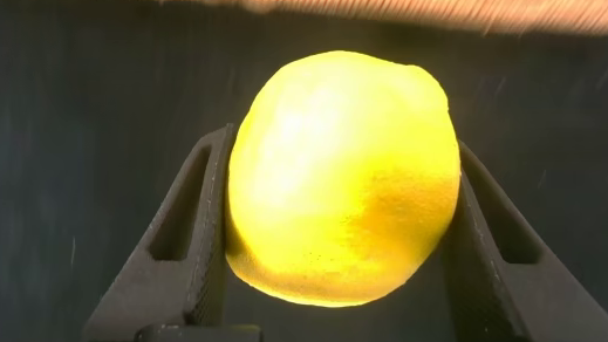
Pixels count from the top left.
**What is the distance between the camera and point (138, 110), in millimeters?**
~233 mm

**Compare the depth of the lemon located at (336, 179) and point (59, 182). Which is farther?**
point (59, 182)

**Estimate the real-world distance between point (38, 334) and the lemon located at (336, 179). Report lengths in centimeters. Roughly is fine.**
~31 cm

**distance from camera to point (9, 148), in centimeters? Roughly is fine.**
~23 cm

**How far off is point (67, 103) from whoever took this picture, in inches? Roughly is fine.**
~9 in

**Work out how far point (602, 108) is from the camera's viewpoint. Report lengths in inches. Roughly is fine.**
~10 in

